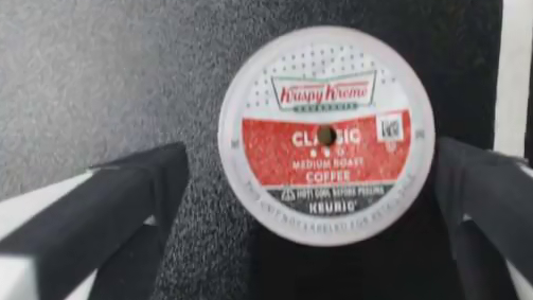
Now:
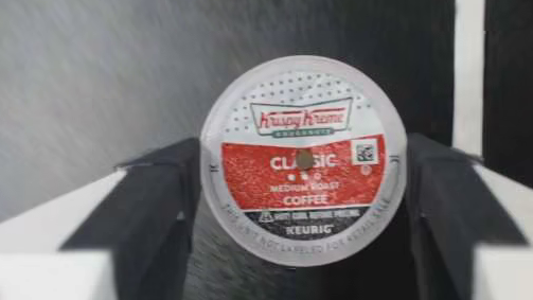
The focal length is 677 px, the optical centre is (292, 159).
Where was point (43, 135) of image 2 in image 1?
[31, 59]
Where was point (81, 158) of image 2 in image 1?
[73, 87]
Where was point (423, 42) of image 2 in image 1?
out of view
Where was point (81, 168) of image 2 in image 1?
[73, 97]
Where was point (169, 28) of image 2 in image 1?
out of view
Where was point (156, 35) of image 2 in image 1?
out of view
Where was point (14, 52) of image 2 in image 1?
out of view
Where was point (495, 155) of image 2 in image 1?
out of view
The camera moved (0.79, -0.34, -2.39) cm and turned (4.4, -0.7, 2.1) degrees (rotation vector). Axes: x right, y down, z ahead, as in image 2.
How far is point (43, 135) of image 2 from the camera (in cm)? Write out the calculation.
Match in image 1: (31, 59)
Lens distortion: small
Corrected for the turn = (31, 59) rotated by (-4.4, 0.7, -2.1) degrees = (40, 121)
Shift in y = 121 - 135 = -14 px
Pixels from centre = 121 - 159 = -38 px
Depth = (focal length · move down - pixels from centre · move ahead) / shift = (677 · (-0.34) - (-38) · (-2.39)) / (-14) = (-230.18 - 90.82) / (-14) = -321 / (-14) = 22.9 cm
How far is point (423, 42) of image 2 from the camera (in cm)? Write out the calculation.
Match in image 1: out of view, so can't triangulate
Estimated depth ≈ 21.8 cm
